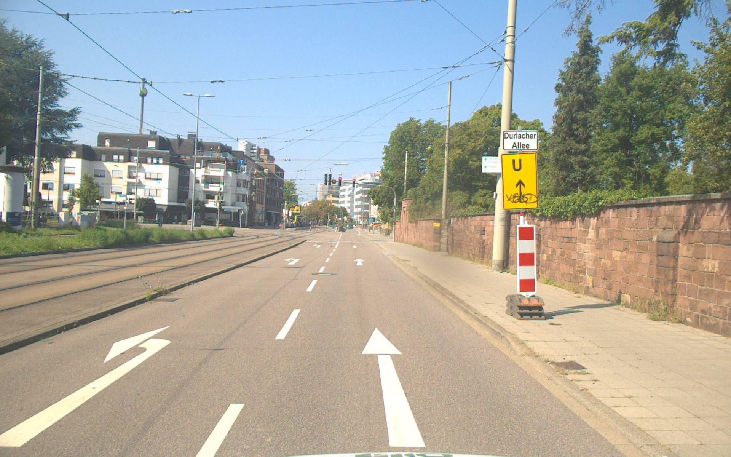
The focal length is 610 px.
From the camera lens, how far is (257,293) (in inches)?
540

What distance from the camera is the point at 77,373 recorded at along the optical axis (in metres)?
6.14

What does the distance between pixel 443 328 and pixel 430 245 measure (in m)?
29.4

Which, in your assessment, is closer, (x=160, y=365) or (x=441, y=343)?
(x=160, y=365)

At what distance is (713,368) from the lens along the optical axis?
6.51m

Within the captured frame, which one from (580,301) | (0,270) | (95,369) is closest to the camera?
(95,369)

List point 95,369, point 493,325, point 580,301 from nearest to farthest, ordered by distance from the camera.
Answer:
point 95,369, point 493,325, point 580,301

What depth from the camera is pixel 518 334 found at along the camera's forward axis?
8129 millimetres

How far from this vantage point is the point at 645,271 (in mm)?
11118

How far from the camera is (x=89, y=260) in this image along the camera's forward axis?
2126 cm

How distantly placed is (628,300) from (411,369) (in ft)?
22.5

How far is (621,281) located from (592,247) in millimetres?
1645

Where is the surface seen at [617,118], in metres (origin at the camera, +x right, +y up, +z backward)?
(20.20, 8.32, -50.44)

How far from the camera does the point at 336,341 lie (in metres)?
8.07

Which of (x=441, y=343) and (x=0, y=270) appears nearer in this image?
(x=441, y=343)

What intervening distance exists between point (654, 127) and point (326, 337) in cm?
4730

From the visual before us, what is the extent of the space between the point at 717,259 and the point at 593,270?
459cm

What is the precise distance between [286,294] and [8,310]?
17.6ft

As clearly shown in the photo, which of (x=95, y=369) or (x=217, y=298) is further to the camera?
(x=217, y=298)

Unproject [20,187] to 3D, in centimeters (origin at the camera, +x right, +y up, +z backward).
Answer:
(-2256, 225, -3948)

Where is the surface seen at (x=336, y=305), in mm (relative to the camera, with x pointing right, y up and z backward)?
(-678, -1474, -11839)

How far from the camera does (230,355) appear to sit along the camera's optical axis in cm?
711

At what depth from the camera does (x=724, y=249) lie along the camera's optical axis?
28.9ft
